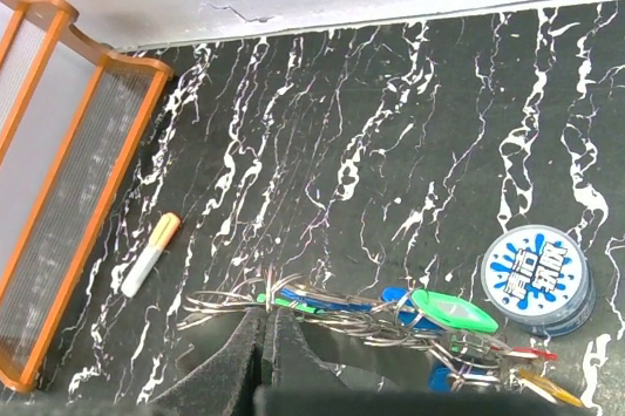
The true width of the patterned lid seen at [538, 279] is 8.4 cm.
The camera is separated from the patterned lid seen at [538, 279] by 32.5 cm.
